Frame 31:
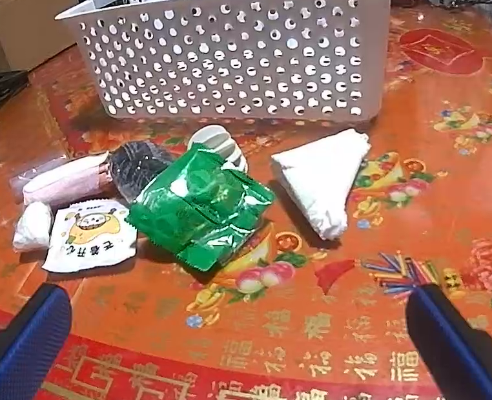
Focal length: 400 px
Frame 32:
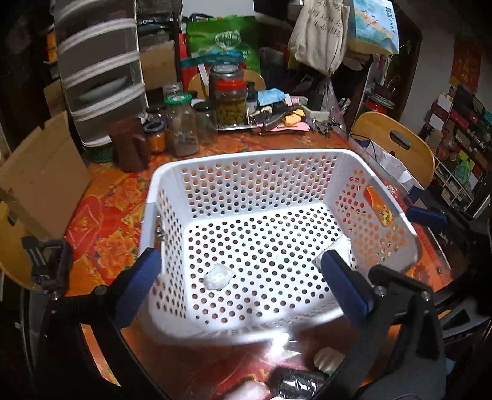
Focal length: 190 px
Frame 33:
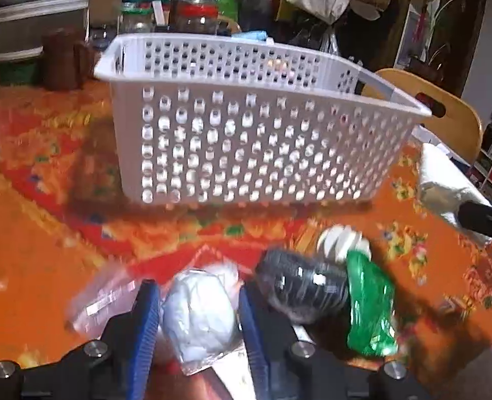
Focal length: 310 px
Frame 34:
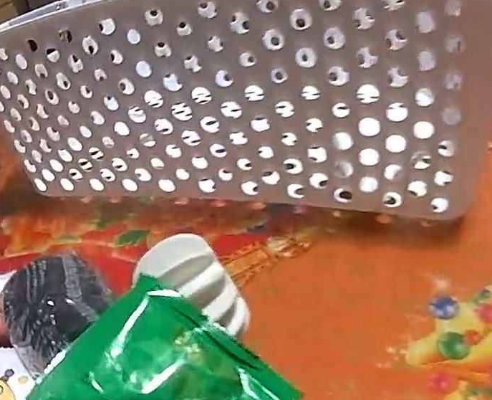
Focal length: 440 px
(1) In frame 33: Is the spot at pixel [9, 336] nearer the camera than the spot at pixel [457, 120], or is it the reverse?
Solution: spot at pixel [9, 336]
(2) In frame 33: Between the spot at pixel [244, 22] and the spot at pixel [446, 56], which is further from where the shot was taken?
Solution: spot at pixel [446, 56]
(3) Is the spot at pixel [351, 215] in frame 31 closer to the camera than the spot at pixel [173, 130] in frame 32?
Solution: Yes.
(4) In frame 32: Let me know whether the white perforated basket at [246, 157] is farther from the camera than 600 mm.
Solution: No.
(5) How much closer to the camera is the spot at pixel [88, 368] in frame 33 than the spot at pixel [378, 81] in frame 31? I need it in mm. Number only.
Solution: 233
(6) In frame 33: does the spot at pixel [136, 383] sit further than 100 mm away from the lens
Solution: No.
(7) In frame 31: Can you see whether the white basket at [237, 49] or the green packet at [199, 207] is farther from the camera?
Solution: white basket
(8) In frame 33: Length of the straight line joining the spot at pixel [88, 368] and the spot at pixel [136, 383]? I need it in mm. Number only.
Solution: 12
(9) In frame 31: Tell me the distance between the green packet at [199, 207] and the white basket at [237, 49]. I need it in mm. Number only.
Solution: 132
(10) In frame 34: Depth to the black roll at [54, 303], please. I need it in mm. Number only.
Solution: 137
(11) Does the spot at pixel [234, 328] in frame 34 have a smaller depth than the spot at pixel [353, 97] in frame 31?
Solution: Yes.
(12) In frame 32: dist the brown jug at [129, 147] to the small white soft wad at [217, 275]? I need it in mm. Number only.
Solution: 335
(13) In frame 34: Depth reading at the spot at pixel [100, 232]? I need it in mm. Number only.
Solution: 244
